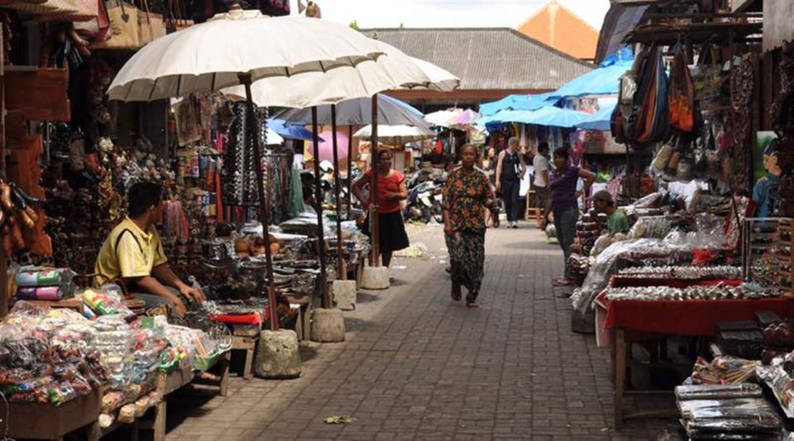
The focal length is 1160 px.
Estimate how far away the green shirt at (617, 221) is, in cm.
1329.7
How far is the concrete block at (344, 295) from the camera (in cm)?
1346.9
